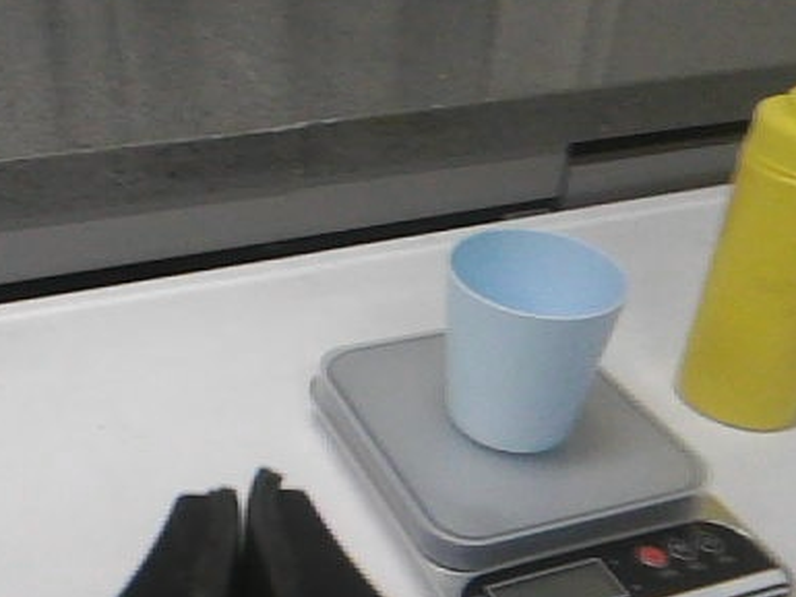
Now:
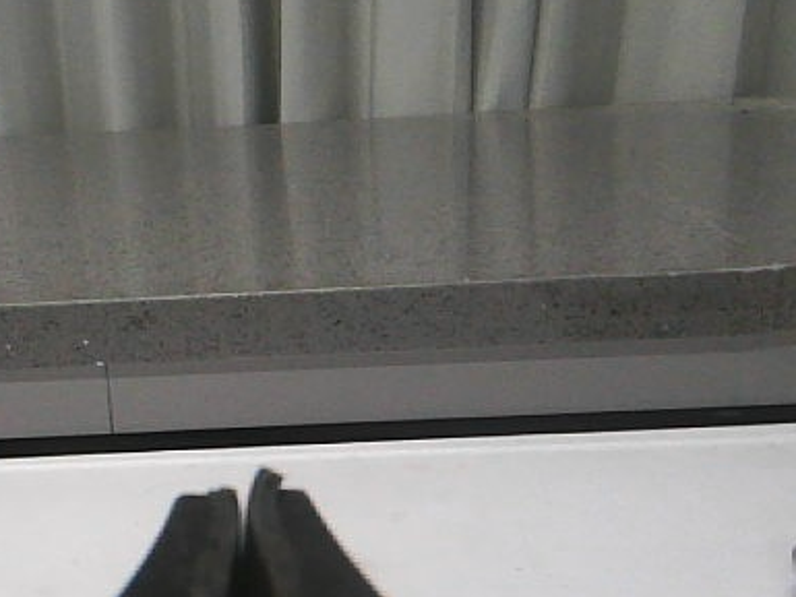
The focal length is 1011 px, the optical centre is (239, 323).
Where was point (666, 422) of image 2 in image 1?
[223, 260]
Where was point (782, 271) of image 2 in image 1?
[305, 129]
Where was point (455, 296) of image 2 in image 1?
[27, 170]
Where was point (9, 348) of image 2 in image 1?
out of view
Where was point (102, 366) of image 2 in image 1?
out of view
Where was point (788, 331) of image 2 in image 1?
[313, 178]
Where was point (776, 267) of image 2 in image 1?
[300, 126]
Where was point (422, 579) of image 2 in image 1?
[15, 450]
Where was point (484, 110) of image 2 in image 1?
out of view
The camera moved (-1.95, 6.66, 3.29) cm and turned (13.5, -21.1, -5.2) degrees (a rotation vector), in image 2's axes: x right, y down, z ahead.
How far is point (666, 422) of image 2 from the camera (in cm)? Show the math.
In image 1: (223, 260)
Lens distortion: small
With the camera's turn undone = (223, 260) rotated by (-13.5, 21.1, 5.2) degrees = (610, 523)
Shift in y = 523 - 422 = 101 px
Pixels from centre = 523 - 323 = 200 px
Depth = (focal length * move down - pixels from centre * move ahead) / shift = (1011 * 6.66 - 200 * 3.29) / 101 = (6733.26 - 658) / 101 = 6075.26 / 101 = 60.2 cm
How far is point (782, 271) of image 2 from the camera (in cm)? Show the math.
In image 1: (305, 129)
Lens distortion: small
With the camera's turn undone = (305, 129) rotated by (-13.5, 21.1, 5.2) degrees = (712, 390)
Shift in y = 390 - 271 = 119 px
Pixels from centre = 390 - 323 = 67 px
Depth = (focal length * move down - pixels from centre * move ahead) / shift = (1011 * 6.66 - 67 * 3.29) / 119 = (6733.26 - 220.43) / 119 = 6512.83 / 119 = 54.7 cm
